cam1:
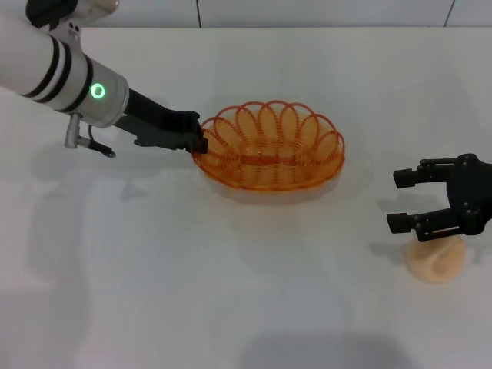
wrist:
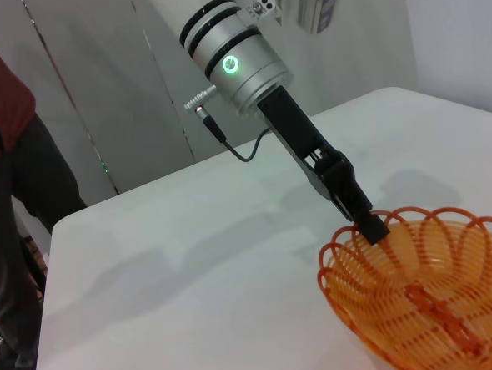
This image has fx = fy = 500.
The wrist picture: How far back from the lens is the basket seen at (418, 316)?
Looks like 0.38 m.

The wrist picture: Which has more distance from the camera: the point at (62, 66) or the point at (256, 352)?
I'd go with the point at (62, 66).

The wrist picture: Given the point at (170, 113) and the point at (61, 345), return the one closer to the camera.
It looks like the point at (61, 345) is nearer.

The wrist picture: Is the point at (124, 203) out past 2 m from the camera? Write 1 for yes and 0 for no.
0

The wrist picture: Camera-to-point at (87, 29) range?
About 1.87 m.

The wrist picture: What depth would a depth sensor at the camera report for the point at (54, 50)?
Its depth is about 1.89 m.

